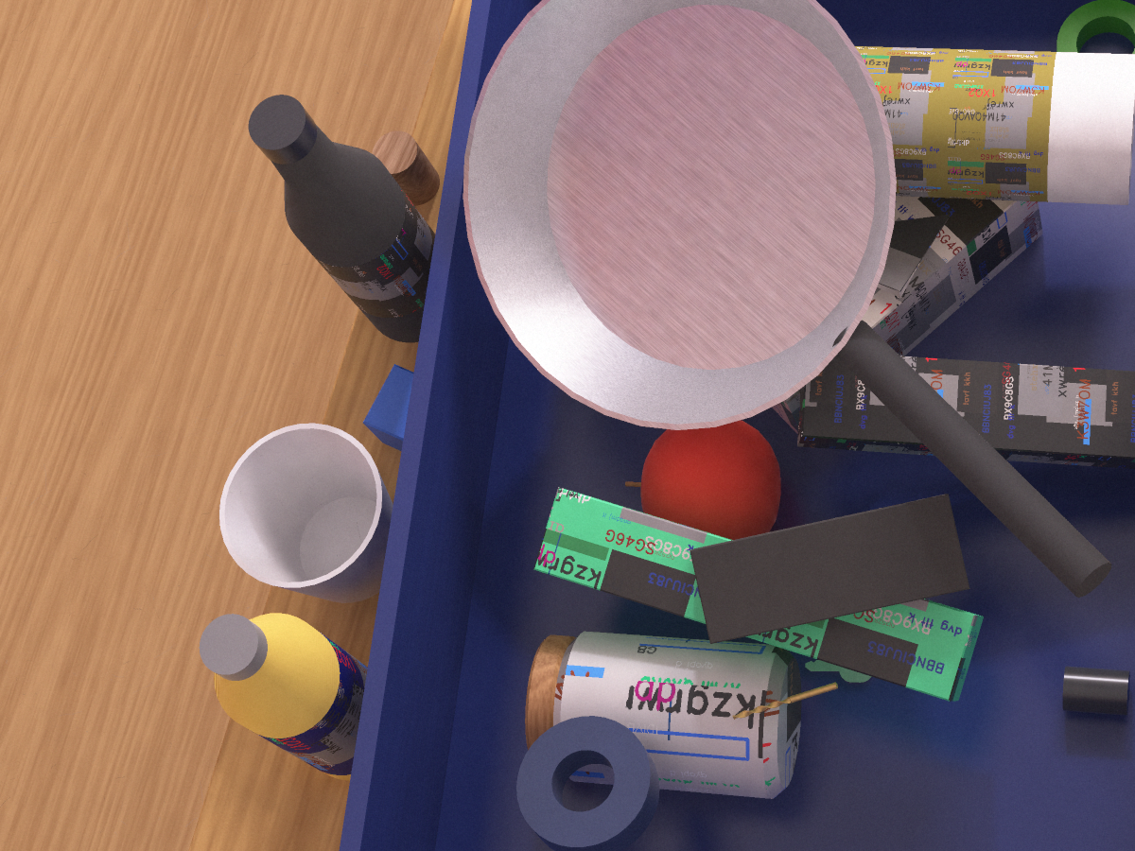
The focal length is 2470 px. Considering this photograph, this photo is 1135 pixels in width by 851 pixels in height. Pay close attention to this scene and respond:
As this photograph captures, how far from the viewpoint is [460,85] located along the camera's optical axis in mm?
1331

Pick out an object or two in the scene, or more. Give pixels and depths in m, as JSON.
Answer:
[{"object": "jar", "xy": [676, 706], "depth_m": 1.232}, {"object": "bottle", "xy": [288, 686], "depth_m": 1.210}]

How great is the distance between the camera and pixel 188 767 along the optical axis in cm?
235.5

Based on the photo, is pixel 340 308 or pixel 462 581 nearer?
pixel 462 581

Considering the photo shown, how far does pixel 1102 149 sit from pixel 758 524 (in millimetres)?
257

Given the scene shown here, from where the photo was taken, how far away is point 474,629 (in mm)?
1354

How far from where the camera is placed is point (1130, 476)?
1.293m

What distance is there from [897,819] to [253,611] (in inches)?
48.07

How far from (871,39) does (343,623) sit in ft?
1.467

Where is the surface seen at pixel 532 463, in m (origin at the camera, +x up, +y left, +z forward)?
(-0.021, 0.019, 1.377)

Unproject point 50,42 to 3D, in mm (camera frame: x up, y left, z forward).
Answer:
(414, 557, 2664)

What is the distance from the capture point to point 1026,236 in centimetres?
133.4

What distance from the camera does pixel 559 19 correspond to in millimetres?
1260

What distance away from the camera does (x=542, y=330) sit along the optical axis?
128.6cm

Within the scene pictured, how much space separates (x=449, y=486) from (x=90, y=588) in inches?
47.47

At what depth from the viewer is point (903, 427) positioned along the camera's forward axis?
1241 millimetres

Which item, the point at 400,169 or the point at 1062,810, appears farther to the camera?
the point at 400,169
